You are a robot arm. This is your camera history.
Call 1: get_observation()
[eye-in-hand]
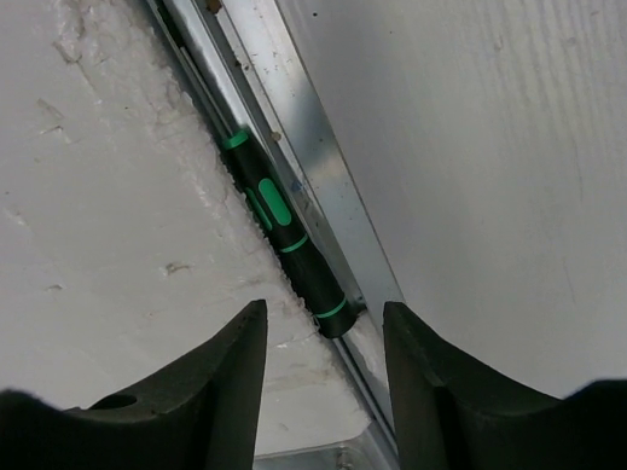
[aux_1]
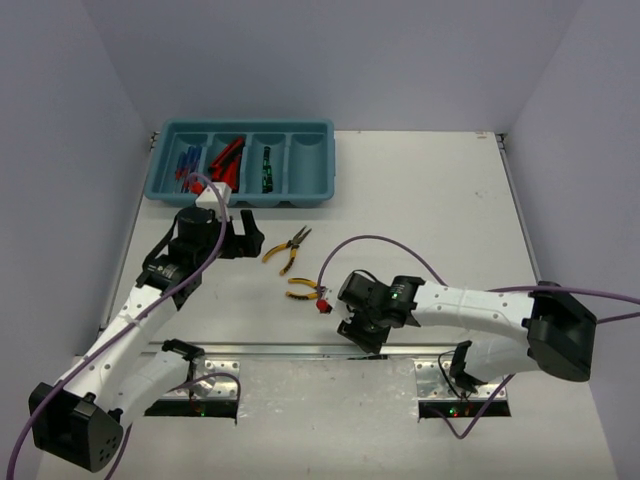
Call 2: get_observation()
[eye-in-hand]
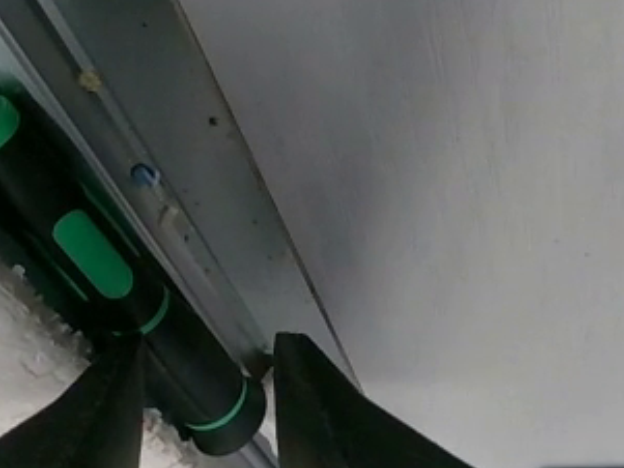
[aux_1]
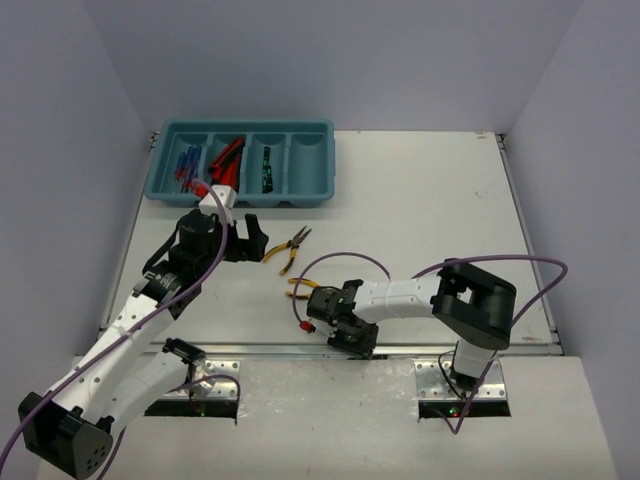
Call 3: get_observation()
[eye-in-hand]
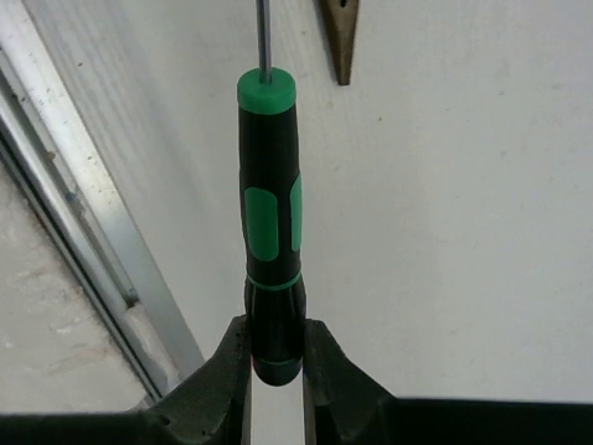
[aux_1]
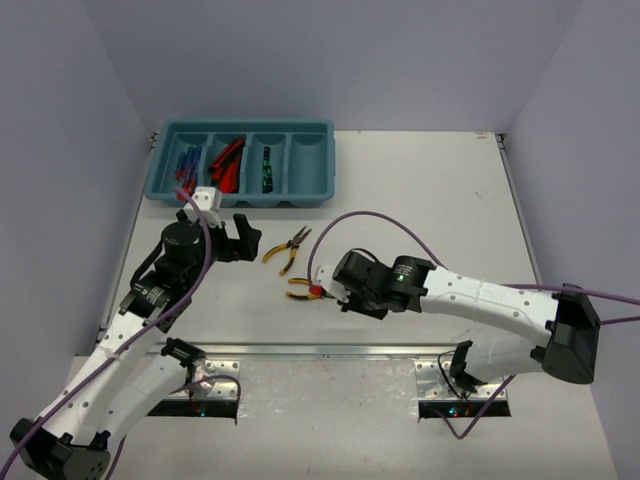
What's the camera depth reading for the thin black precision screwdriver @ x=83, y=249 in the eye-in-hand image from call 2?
about 4.9 in
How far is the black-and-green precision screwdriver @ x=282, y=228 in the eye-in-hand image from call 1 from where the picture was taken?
about 7.3 in
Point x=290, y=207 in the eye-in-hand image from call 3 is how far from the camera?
about 4.0 in
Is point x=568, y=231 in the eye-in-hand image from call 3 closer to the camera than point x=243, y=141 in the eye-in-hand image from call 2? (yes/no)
no
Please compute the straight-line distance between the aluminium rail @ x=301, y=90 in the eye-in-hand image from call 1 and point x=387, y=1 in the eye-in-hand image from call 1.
about 1.5 in
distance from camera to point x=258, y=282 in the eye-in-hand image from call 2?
about 6.0 in
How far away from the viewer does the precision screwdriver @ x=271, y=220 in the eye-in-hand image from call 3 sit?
about 4.0 in
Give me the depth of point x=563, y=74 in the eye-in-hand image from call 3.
about 10.2 in
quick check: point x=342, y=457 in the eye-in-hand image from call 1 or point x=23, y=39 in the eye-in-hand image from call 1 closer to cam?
point x=23, y=39 in the eye-in-hand image from call 1
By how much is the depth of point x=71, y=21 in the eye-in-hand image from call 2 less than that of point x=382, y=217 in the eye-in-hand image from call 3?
6.7 in
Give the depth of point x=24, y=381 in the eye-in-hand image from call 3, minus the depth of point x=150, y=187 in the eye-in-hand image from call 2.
4.7 in
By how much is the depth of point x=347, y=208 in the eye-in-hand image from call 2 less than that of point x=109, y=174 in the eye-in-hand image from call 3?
4.8 in
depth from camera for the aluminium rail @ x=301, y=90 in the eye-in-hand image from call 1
about 6.1 in
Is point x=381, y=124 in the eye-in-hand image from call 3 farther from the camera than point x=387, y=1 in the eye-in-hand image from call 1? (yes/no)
yes
